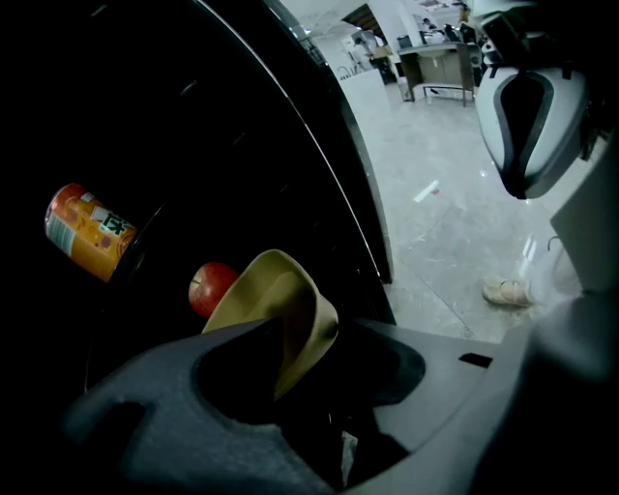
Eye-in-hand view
[request] How far away does the red apple at (214, 285) sit from the point where this was shot?
[reply] 14.1 centimeters.
[request] What distance separates the spot at pixel (392, 218) from the camera?
[reply] 67.7 centimeters.
[request] Identify whichever of the spot at pixel (392, 277) and the spot at pixel (401, 140) lies farther from the camera.
[reply] The spot at pixel (401, 140).
[request] Could you estimate how far the spot at pixel (411, 195) is from the camera?
[reply] 67.1 centimeters.
